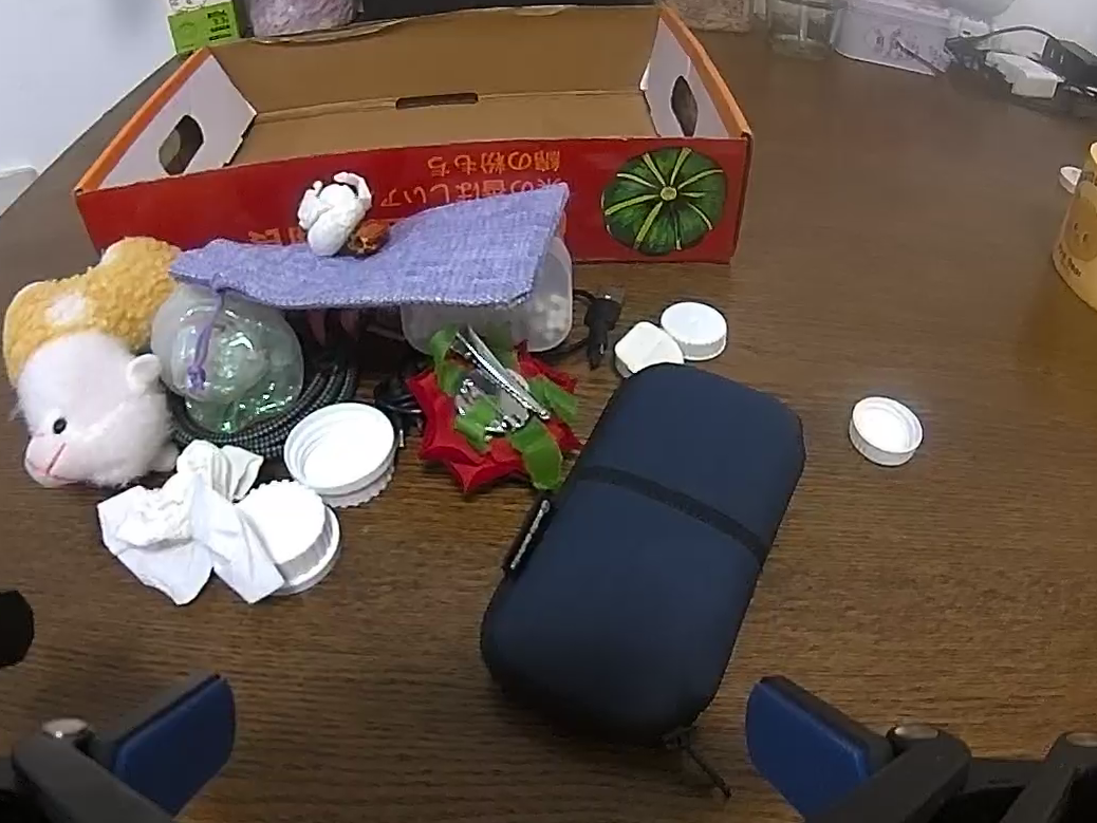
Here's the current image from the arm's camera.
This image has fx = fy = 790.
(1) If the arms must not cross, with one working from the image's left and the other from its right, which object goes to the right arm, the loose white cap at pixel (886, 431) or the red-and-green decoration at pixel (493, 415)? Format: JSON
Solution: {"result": "the loose white cap"}
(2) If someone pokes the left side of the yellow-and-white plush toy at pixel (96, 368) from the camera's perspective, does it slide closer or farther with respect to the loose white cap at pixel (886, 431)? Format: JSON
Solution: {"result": "closer"}
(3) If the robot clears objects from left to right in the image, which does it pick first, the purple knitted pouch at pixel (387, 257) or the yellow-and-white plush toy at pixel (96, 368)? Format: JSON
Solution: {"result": "the yellow-and-white plush toy"}
